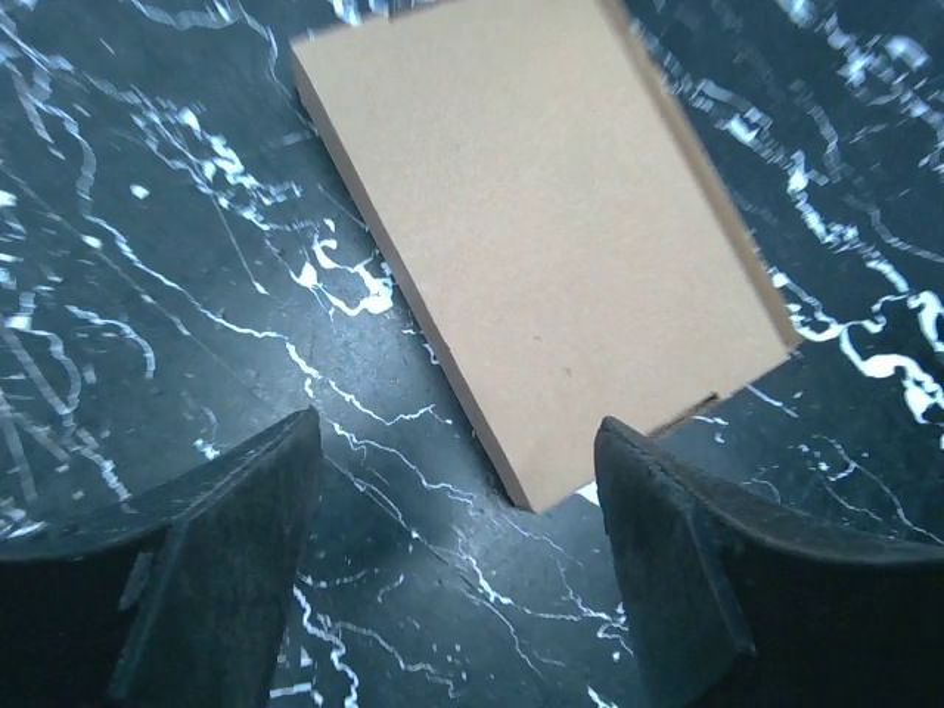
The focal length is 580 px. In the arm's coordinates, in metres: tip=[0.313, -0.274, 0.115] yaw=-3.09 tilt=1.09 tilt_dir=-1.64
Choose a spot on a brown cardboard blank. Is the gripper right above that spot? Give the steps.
Brown cardboard blank: pixel (562, 236)
Where the gripper would land: (407, 447)
Gap right in the image ≈ 0.054 m
Gap up in the image ≈ 0.081 m
Image right, in the arm's axes = (cos(yaw), sin(yaw)) = (cos(-3.09), sin(-3.09)) = (-0.999, -0.052)
Image up, in the arm's axes = (-sin(yaw), cos(yaw)) = (0.052, -0.999)
Move = gap right * image right + gap up * image up = 0.054 * (-0.999, -0.052) + 0.081 * (0.052, -0.999) = (-0.050, -0.084) m
Target = tip + move = (0.313, -0.274) + (-0.050, -0.084) = (0.263, -0.358) m
Length of the move = sqrt((-0.050)^2 + (-0.084)^2) = 0.098 m
Lined up (within 0.02 m)? 0.098 >= 0.02, so no
